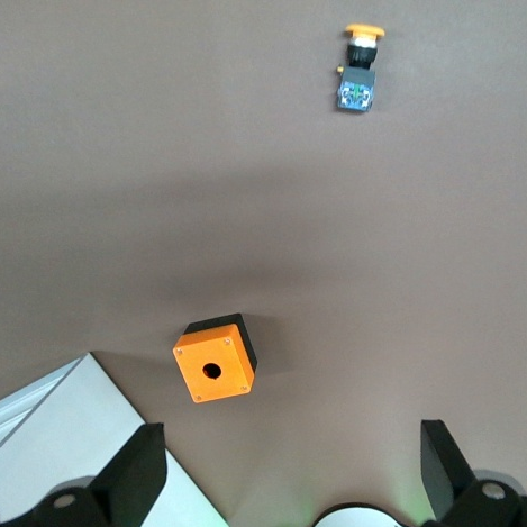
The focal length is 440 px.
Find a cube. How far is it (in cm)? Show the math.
Position in the image: (216, 357)
Edges: (203, 322), (229, 397)
Span in the image = √((229 − 203)² + (397 − 322)²) = 79 px
True span ≈ 9.6 cm
Distance from the camera = focal length × true span / span in the image = 440 × 9.6 / 79 = 53.5 cm
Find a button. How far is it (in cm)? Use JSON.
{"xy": [355, 70], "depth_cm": 42.5}
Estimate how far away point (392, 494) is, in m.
0.642
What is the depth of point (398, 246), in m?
0.512
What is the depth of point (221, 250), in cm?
51.5
